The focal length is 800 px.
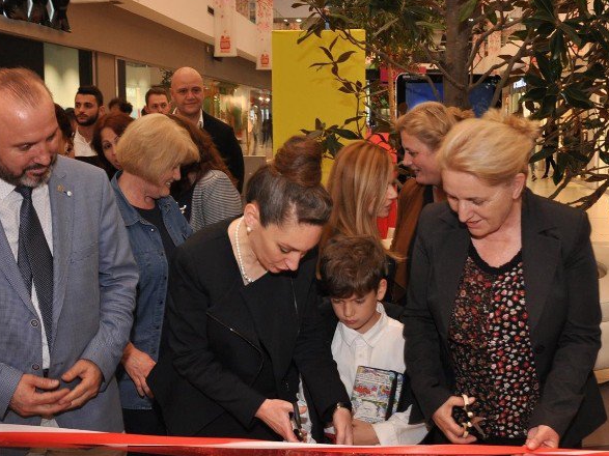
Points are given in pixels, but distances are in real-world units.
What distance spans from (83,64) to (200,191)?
10.5 m

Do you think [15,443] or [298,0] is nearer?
[15,443]

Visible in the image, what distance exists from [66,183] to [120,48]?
13.3 meters

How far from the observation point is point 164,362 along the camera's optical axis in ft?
8.01

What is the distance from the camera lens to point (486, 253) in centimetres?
221

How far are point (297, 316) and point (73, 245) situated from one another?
676 millimetres

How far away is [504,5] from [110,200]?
6.67 ft

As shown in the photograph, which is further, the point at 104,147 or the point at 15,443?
the point at 104,147

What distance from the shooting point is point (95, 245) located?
8.00ft

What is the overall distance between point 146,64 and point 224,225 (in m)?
15.3

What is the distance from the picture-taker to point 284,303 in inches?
90.9

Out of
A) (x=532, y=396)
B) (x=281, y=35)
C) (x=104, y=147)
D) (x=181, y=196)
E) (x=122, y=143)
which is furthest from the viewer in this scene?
(x=281, y=35)

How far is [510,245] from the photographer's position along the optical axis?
2183 mm

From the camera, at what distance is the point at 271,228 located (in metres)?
2.11

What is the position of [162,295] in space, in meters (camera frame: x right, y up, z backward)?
(-0.53, -0.26, -3.06)

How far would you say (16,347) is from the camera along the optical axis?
228 cm

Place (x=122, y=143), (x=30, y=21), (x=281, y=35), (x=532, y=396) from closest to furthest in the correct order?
(x=532, y=396) → (x=122, y=143) → (x=281, y=35) → (x=30, y=21)

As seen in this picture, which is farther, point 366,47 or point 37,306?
point 366,47

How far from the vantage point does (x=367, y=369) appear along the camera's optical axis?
260 cm

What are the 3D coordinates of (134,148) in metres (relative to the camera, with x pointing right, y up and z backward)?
(-0.62, 0.29, -2.98)

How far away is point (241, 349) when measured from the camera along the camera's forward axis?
2.28 meters

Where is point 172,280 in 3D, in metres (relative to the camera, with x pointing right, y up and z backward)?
(-0.38, -0.15, -2.34)

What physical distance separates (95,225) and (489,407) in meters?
1.28
